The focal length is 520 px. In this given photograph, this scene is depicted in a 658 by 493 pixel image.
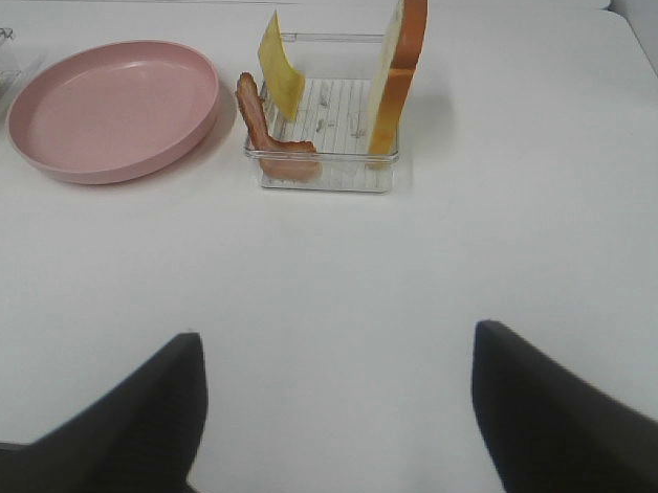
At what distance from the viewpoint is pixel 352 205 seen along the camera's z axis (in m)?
0.464

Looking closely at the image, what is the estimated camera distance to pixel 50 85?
554 millimetres

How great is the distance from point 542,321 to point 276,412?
20.2cm

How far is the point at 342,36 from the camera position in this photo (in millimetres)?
542

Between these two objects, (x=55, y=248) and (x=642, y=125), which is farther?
(x=642, y=125)

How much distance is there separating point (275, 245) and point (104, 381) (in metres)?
0.161

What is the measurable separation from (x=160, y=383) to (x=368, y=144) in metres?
0.399

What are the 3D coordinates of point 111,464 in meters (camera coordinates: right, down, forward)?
(-0.029, 0.029, 0.073)

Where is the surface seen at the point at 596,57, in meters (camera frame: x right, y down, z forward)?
(0.301, -0.213, 0.586)

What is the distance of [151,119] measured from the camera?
53.4 centimetres

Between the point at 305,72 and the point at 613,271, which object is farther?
the point at 305,72

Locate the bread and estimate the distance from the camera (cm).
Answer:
(399, 68), 40.5 cm

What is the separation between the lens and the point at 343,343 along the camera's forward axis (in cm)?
38.3

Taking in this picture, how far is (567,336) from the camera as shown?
38.1cm

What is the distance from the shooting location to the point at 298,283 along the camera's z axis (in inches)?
16.38

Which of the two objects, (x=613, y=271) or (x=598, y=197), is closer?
(x=613, y=271)

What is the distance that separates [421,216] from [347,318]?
0.120m

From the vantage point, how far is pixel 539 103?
54.0 cm
